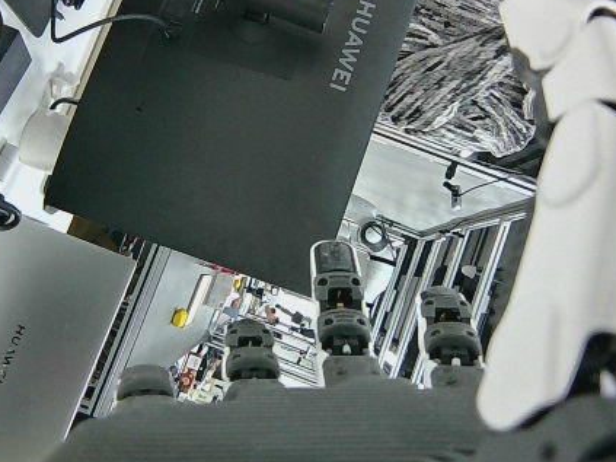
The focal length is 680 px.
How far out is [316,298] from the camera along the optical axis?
0.726ft

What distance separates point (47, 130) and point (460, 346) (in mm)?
778

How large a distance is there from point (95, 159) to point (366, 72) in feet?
1.01

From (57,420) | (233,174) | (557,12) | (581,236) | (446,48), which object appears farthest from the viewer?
(446,48)

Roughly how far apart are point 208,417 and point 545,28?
0.291ft

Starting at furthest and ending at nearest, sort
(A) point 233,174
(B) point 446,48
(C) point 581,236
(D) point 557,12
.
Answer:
(B) point 446,48 > (A) point 233,174 > (D) point 557,12 > (C) point 581,236

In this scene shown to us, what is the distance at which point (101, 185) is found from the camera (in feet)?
2.36

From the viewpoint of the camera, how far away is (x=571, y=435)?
8.6 cm

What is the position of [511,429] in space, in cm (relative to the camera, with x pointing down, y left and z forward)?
(2.7, -2.7, 9.3)

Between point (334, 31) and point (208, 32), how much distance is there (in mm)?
137

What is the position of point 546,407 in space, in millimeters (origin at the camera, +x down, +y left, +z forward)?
(23, -31, 90)

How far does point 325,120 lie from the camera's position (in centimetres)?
70.4

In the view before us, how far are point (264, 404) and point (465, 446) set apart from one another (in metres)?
0.03

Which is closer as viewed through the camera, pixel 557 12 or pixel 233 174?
pixel 557 12

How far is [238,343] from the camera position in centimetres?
22.9

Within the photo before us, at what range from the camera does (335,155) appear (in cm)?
69.8

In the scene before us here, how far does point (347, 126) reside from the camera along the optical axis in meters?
0.70

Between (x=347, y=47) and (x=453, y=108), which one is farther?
(x=453, y=108)

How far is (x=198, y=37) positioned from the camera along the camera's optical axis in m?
0.73

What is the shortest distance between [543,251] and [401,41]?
0.66 meters

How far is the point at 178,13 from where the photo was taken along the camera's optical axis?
0.73m

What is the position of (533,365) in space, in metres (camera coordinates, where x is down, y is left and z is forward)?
(0.018, -0.031, 0.094)

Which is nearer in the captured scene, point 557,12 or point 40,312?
point 557,12
